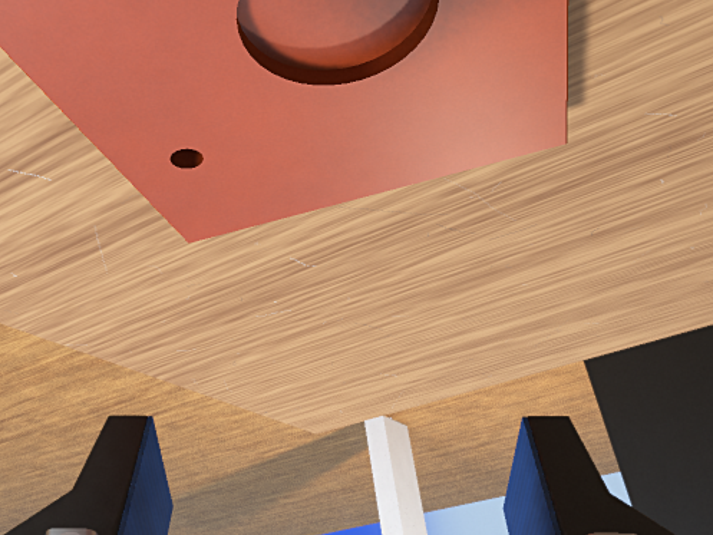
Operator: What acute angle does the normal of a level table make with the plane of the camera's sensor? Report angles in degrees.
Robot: 27
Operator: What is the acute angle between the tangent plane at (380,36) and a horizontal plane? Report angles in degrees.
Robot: 0
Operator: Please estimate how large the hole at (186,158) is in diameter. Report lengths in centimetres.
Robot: 0.8
